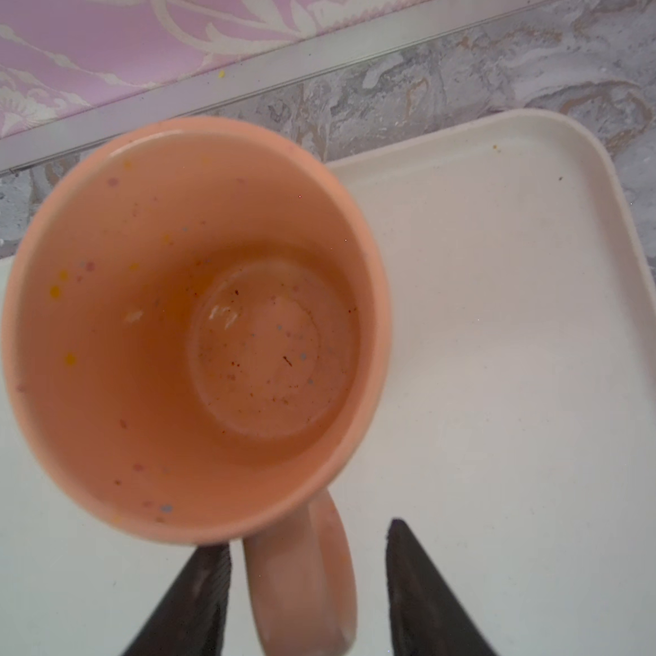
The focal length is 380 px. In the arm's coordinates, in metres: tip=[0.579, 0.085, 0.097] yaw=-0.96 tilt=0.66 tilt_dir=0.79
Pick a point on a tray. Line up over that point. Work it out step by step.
Tray: at (523, 346)
Going straight down, the gripper lands at: (324, 480)
Error right in the image ≈ 0.086 m
Error up in the image ≈ 0.052 m
Image right, in the arm's axes = (cos(yaw), sin(yaw)) = (cos(-0.96), sin(-0.96)) = (0.574, -0.819)
Image up, in the arm's axes = (-sin(yaw), cos(yaw)) = (0.819, 0.574)
Move = error right · image right + error up · image up = 0.086 · (0.574, -0.819) + 0.052 · (0.819, 0.574) = (0.092, -0.041) m
New position = tip + move = (0.579, 0.085) + (0.092, -0.041) = (0.671, 0.044) m
Length of the move = √(0.092² + (-0.041)²) = 0.101 m
Already lined up (within 0.02 m)? 0.101 ≥ 0.02, so no
